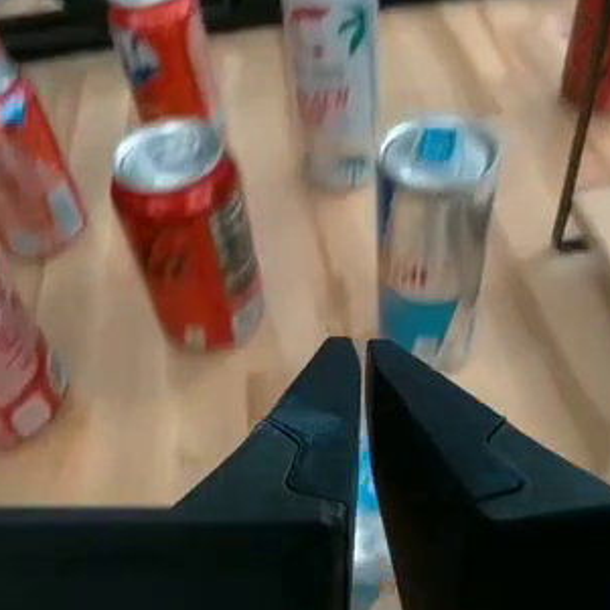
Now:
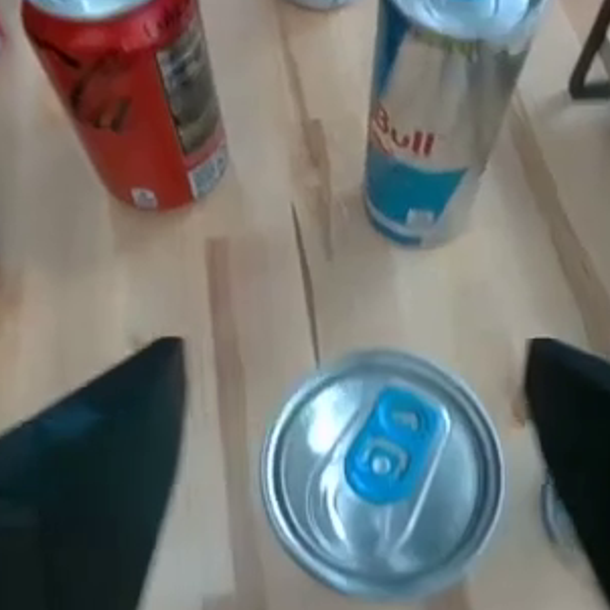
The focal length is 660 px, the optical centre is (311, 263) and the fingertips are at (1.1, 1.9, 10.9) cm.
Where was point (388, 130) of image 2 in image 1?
[390, 272]
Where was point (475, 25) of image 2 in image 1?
[446, 182]
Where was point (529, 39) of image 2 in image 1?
[492, 192]
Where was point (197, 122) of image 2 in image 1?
[240, 272]
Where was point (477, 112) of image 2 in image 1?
[457, 251]
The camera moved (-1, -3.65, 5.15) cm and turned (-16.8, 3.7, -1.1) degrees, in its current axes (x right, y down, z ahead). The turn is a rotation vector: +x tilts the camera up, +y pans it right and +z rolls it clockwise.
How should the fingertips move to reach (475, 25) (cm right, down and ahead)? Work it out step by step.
In image 1: (446, 182)
Lens distortion: small
With the camera's turn undone = (446, 182) rotated by (16.8, -3.7, 1.1) degrees = (415, -23)
Disparity in x = 415 - 475 = -60 px
Pixels from centre = 415 - 311 = 104 px
Depth = (focal length × move right - pixels from centre × move ahead) / disparity = (660 × (-1) - 104 × 5.15) / (-60) = (-660 - 535.6) / (-60) = -1195.6 / (-60) = 19.9 cm
Right of the camera = (x - centre x) × depth / focal length = (475 - 311) × 19.9 / 660 = 4.9 cm
Down from the camera = (y - centre y) × depth / focal length = (25 - 263) × 19.9 / 660 = -7.2 cm
Offset = (right, down, depth) - fingertips = (4.9, -7.2, 19.9) - (1.1, 1.9, 10.9) = (3.8, -9.1, 9.0) cm
Would closing now pinch that exact spot? no
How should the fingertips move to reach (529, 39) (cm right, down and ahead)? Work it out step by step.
In image 1: (492, 192)
Lens distortion: small
With the camera's turn undone = (492, 192) rotated by (16.8, -3.7, 1.1) degrees = (462, -10)
Disparity in x = 462 - 529 = -67 px
Pixels from centre = 462 - 311 = 151 px
Depth = (focal length × move right - pixels from centre × move ahead) / disparity = (660 × (-1) - 151 × 5.15) / (-67) = (-660 - 777.65) / (-67) = -1437.65 / (-67) = 21.5 cm
Right of the camera = (x - centre x) × depth / focal length = (529 - 311) × 21.5 / 660 = 7.1 cm
Down from the camera = (y - centre y) × depth / focal length = (39 - 263) × 21.5 / 660 = -7.3 cm
Offset = (right, down, depth) - fingertips = (7.1, -7.3, 21.5) - (1.1, 1.9, 10.9) = (6.0, -9.2, 10.6) cm
Would closing now pinch that exact spot? no
